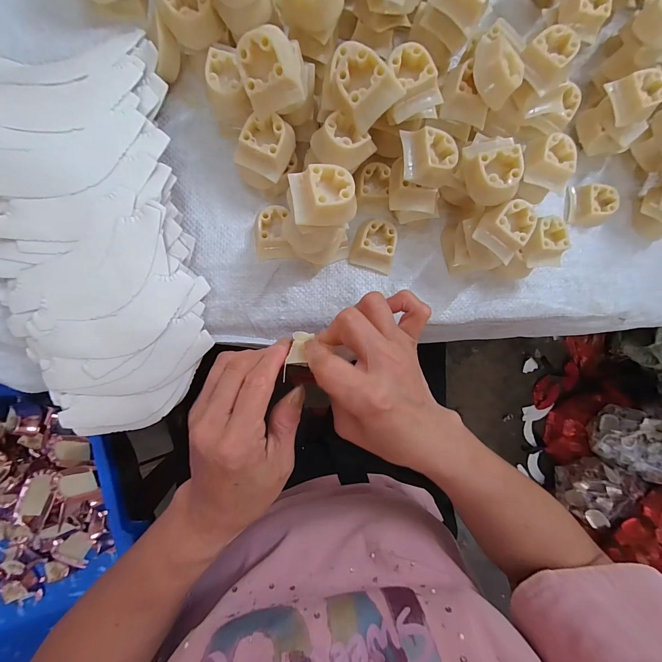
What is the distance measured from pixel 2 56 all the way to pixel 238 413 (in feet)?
1.147

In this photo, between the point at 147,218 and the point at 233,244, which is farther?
the point at 233,244

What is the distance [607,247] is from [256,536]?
17.06 inches

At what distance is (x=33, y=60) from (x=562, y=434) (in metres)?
1.404

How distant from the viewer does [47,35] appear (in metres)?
0.254

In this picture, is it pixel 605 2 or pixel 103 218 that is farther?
pixel 605 2

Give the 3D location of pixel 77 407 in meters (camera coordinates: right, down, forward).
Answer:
(-0.202, 0.061, 0.248)

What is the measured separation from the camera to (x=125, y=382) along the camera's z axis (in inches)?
9.69

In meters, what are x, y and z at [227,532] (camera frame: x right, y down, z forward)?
(-0.067, 0.129, 0.200)

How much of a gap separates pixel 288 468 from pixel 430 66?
28.7 cm

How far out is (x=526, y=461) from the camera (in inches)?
42.30

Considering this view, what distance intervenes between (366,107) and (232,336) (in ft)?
0.659

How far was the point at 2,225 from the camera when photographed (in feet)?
0.731

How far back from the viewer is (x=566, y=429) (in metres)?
1.034

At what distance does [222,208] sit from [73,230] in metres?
0.107

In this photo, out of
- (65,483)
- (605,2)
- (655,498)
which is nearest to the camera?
(605,2)

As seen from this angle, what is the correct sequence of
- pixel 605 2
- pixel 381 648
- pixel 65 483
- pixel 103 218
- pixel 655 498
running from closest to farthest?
pixel 381 648
pixel 103 218
pixel 605 2
pixel 65 483
pixel 655 498

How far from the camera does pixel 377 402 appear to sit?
17.8 cm

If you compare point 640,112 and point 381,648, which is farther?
point 640,112

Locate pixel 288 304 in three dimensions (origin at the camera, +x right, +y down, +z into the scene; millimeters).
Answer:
(-37, -23, 271)

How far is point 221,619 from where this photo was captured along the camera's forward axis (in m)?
0.201

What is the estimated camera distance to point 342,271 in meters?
0.279

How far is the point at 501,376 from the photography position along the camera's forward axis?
1.071 meters
